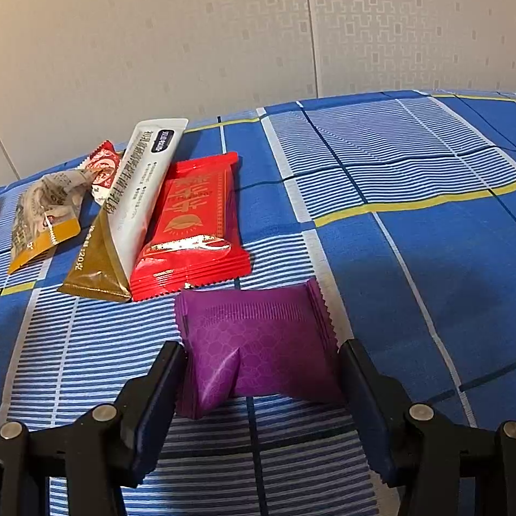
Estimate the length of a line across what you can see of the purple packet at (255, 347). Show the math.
Real size ≈ 5.2 cm
Edge pixels: (188, 355), (335, 339)
Apparent size = √((335 − 188)² + (355 − 339)²) = 148 px
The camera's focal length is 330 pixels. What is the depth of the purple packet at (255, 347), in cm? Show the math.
Distance = focal length × real size ÷ apparent size = 330 × 5.2 ÷ 148 = 11.6 cm
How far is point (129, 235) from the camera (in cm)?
17.7
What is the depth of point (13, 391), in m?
0.13
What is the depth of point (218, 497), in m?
0.09
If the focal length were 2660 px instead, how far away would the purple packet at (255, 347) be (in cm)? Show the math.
Distance = focal length × real size ÷ apparent size = 2660 × 5.2 ÷ 148 = 93.5 cm
